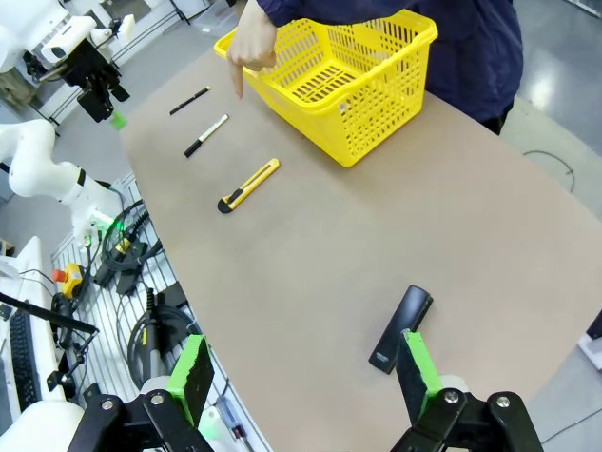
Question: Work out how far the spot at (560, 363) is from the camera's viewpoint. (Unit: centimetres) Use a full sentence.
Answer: From where the picture was taken, the spot at (560, 363) is about 33.9 centimetres away.

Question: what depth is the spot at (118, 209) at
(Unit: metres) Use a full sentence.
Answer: The distance from the camera to the spot at (118, 209) is 0.956 metres.

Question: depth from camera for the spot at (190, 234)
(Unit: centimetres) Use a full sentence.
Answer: The estimated depth of the spot at (190, 234) from the camera is 64.3 centimetres.

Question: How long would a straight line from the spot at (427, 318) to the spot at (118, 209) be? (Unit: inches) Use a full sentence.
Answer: Measured point to point, the spot at (427, 318) and the spot at (118, 209) are 35.9 inches apart.

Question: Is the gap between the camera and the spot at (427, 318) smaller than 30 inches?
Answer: yes

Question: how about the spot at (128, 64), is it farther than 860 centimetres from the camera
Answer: no

